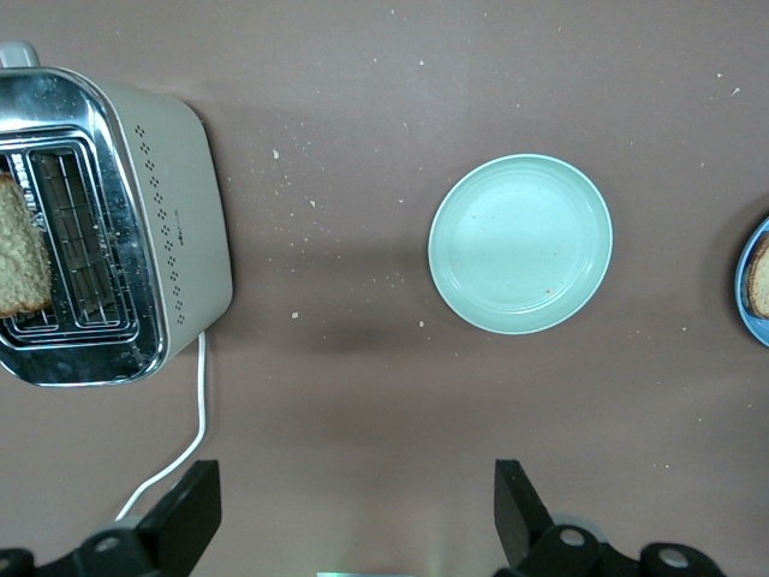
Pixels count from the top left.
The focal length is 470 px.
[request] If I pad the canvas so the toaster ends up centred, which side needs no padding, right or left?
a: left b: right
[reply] b
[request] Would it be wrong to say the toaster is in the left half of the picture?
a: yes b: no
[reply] b
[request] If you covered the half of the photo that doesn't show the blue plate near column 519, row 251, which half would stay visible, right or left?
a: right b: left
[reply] a
